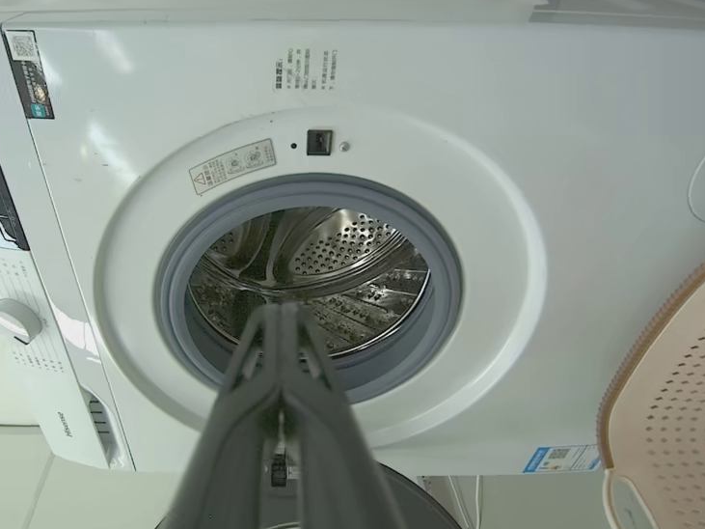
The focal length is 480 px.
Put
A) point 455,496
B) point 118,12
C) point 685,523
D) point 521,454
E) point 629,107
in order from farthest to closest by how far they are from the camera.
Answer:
point 455,496 → point 521,454 → point 685,523 → point 629,107 → point 118,12

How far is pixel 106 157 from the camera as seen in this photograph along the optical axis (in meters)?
0.38

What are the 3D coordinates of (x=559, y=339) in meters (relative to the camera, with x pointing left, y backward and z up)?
(-0.232, -0.581, -0.086)

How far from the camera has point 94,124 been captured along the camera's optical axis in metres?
0.37

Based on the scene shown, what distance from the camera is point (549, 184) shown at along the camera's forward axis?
0.46 m

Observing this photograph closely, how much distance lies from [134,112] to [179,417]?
1.325 ft

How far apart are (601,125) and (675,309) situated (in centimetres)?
19.8

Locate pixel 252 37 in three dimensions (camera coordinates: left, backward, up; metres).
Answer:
(0.074, -0.351, 0.167)

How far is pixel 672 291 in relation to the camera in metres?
0.56

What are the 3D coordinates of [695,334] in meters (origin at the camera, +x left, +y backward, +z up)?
(-0.333, -0.514, -0.070)

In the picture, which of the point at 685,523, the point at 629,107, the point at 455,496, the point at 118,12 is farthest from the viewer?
the point at 455,496

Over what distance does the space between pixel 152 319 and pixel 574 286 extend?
455mm

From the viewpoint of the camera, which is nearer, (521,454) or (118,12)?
(118,12)

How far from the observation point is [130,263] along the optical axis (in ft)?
1.52

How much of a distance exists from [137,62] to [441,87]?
0.768 feet

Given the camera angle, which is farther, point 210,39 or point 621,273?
point 621,273

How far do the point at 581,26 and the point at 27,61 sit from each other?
16.39 inches

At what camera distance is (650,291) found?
55.6 cm

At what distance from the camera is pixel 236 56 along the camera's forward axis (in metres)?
0.36

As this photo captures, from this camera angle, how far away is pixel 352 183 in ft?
1.49

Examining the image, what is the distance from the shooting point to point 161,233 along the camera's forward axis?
17.74 inches

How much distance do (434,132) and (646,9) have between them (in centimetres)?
22.6

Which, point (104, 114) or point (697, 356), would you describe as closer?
point (104, 114)
